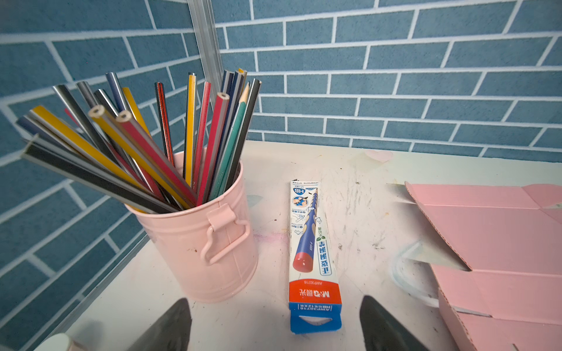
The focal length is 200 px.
In the real world, the longest dimension of the pencil carton at x=315, y=297 is about 0.192 meters.
The width of the pencil carton at x=315, y=297 is 0.046 meters.
